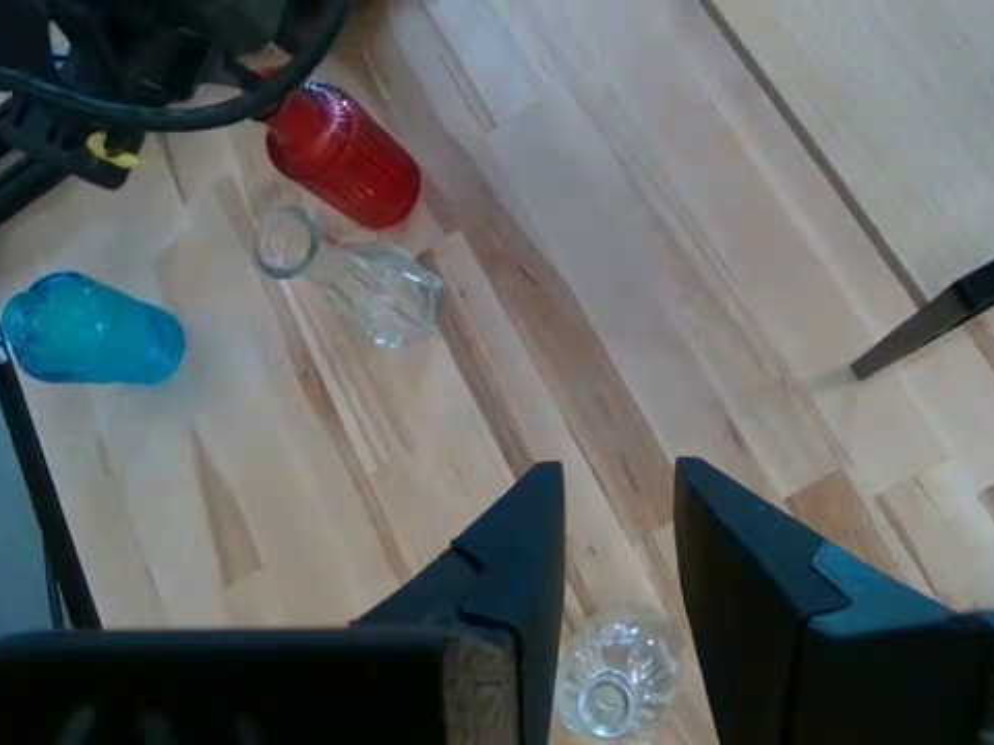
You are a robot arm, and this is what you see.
> State whether the blue vase at (90,334) lies to the right or left of the red vase at (332,152) as seen in the image.
left
> Relative to the red vase at (332,152), is the blue vase at (90,334) up or down in the image?
down
